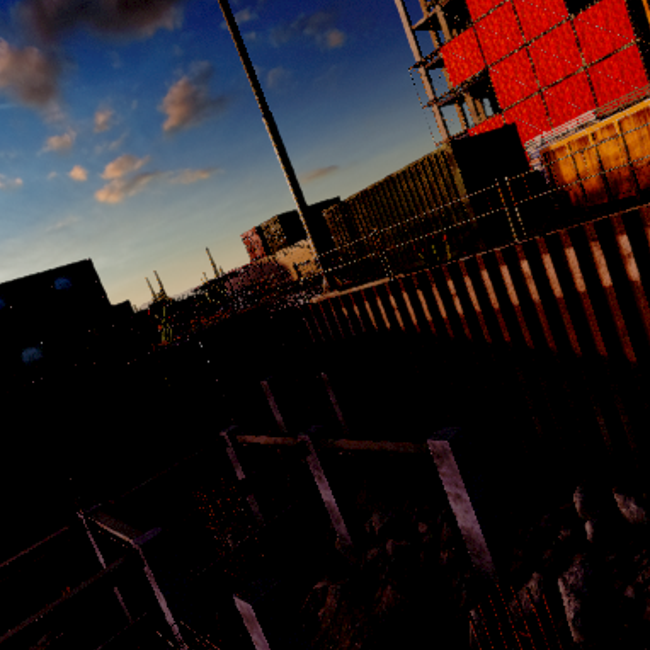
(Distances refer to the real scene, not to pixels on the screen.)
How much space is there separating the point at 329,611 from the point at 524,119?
151 ft

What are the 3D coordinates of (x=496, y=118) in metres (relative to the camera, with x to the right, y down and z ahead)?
(15.93, -19.09, 49.82)

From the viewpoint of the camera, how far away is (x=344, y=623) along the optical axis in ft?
44.2

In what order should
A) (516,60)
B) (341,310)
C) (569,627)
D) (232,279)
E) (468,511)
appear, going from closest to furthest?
(569,627) < (468,511) < (341,310) < (232,279) < (516,60)

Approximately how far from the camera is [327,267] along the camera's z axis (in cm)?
1695

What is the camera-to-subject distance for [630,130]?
29.8 ft

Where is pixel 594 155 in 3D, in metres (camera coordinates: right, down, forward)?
(5.57, -3.47, 10.99)

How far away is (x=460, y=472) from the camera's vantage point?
438 inches

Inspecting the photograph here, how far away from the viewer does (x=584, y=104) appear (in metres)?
43.9

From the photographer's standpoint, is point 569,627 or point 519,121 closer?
point 569,627

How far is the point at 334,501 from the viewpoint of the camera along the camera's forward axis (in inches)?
602

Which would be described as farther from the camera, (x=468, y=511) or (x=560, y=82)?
(x=560, y=82)

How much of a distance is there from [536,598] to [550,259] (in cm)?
656

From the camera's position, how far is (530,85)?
46525 mm

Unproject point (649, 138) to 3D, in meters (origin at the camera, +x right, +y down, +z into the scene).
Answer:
(5.86, -3.35, 9.59)

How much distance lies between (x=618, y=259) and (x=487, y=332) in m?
3.35

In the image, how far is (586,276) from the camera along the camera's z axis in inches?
403

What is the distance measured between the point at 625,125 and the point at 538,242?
2599 millimetres

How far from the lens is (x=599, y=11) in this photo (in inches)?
1606

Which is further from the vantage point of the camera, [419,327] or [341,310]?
[341,310]

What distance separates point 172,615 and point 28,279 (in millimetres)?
18061

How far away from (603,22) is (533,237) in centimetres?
4044

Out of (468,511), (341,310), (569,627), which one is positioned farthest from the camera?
(341,310)
